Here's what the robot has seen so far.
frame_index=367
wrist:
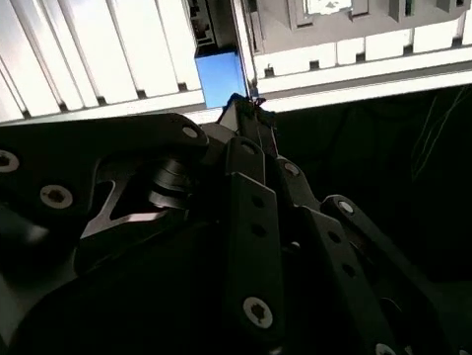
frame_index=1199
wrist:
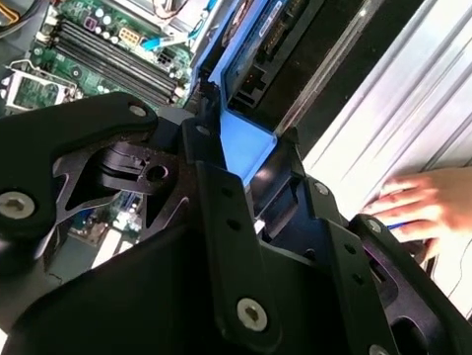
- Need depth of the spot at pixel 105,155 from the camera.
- 3.9 in
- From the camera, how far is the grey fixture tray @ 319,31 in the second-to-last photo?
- 12.1 in
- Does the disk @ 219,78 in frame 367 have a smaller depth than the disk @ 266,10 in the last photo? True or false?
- False
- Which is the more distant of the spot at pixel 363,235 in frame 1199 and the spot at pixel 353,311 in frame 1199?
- The spot at pixel 363,235 in frame 1199
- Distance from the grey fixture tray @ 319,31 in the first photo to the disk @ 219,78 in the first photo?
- 6.6 in
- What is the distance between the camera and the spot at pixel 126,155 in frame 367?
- 3.7 in
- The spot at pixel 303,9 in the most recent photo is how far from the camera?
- 5.2 in
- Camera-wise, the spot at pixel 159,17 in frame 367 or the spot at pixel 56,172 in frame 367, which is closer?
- The spot at pixel 56,172 in frame 367
